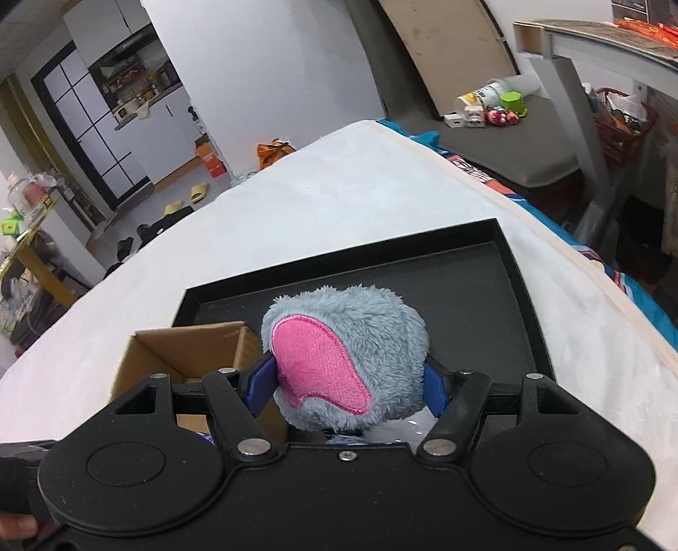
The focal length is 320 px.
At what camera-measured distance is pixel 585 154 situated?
0.344m

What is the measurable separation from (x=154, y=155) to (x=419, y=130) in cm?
242.6

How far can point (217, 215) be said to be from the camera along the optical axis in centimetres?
58.3

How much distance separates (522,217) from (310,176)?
0.372m

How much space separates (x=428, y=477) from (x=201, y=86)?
61.80 inches

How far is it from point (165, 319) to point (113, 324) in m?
0.173

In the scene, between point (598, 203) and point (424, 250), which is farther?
point (598, 203)

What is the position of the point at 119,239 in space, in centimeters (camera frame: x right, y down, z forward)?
(-181.6, -32.3, 203.9)

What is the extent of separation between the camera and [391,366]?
0.113 metres

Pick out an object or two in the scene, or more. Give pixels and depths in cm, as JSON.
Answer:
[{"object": "grey plush toy", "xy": [345, 355], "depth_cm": 11.3}]

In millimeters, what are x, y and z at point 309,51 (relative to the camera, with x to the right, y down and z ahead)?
(-175, -1077, 1206)

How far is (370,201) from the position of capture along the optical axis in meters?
0.433

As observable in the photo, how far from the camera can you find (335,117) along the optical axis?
1.459 m

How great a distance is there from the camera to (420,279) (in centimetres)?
31.3

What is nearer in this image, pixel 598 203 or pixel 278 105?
pixel 598 203

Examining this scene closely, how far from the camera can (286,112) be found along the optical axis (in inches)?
53.26

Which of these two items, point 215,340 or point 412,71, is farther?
point 412,71

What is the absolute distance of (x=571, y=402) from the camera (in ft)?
0.216
